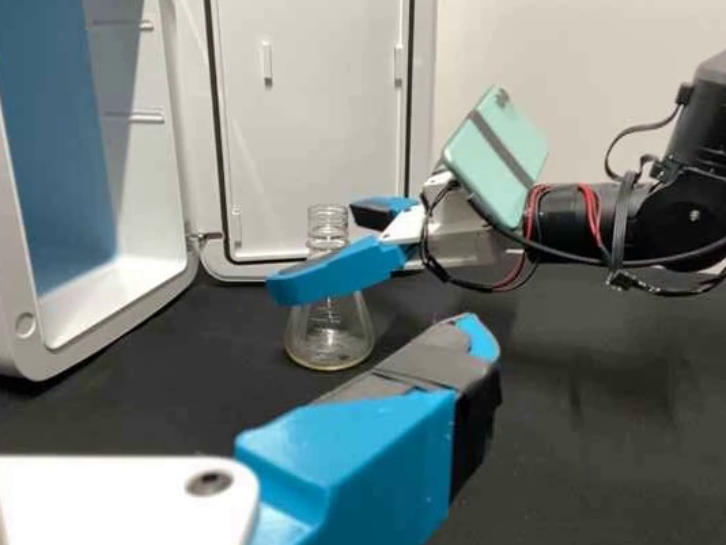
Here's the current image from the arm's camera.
The camera is separated from point column 352, row 105 by 68 centimeters.
Measured from the camera, point column 689, row 544 is 34 centimeters away.
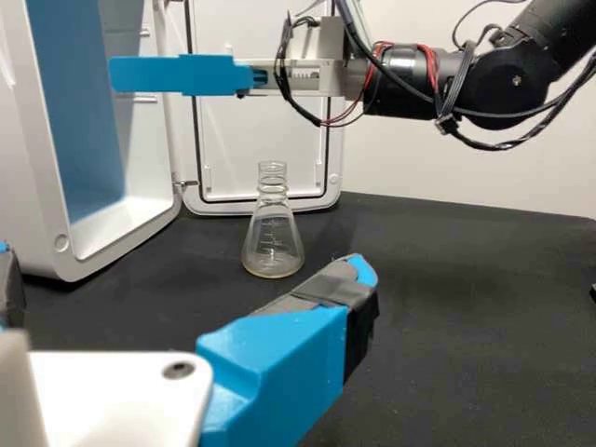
The camera is separated from point column 142, row 51 by 60 centimeters.
Measured from the camera, point column 590, row 233 is 68 centimeters away.
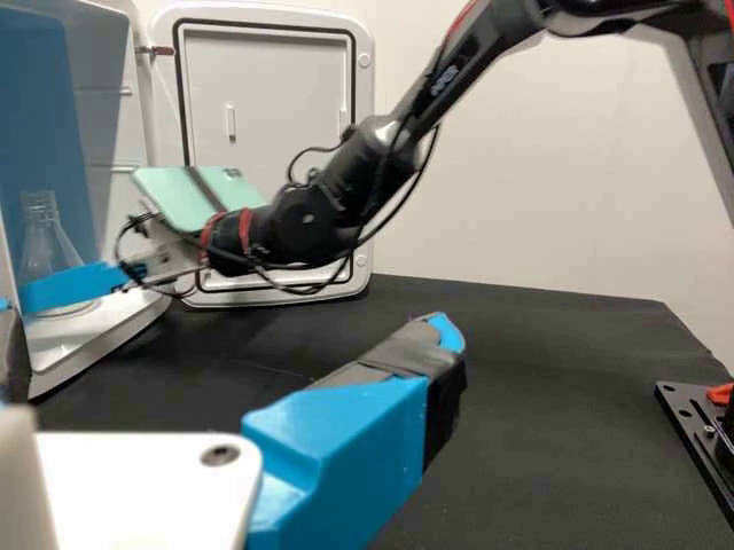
The camera is separated from point column 507, row 509 by 36 centimeters.
Measured from the camera, point column 551, row 476 is 40 centimeters away.
